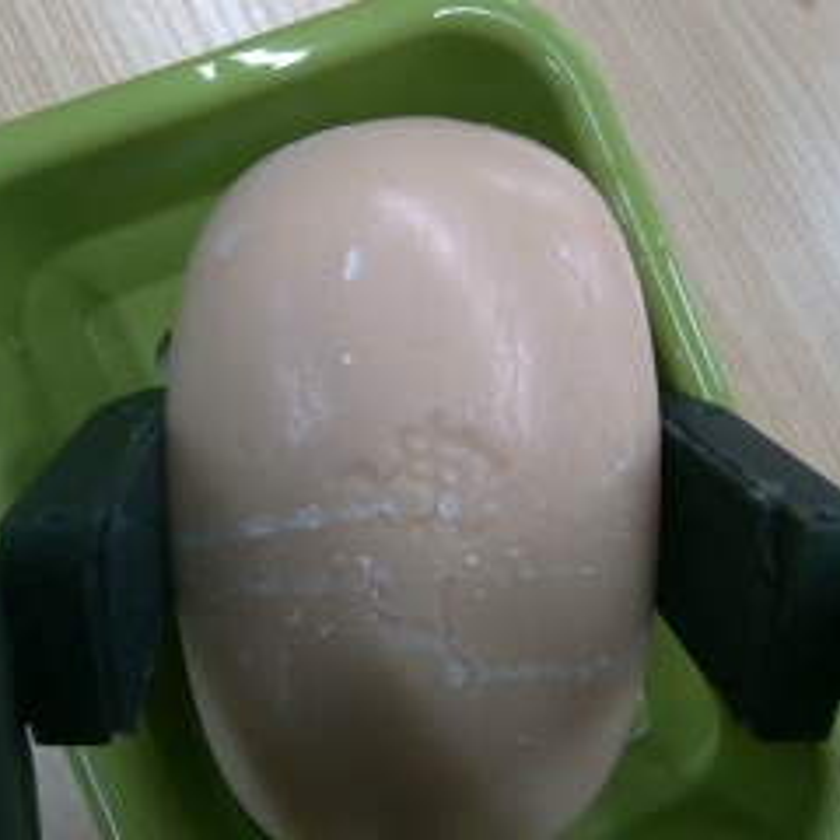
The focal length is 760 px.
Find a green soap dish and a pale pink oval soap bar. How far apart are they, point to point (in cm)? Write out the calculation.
Green soap dish: pixel (47, 225), depth ≈ 9.9 cm
Pale pink oval soap bar: pixel (411, 393), depth ≈ 7.5 cm
Gap across the image ≈ 5.1 cm
Depth gap = 9.9 - 7.5 = 2.4 cm
Straight-line distance = √(gap across the image² + depth gap²) = √(5.1² + 2.4²) = 5.6 cm
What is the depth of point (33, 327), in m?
0.102
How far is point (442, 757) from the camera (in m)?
0.079
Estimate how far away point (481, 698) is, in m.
0.078
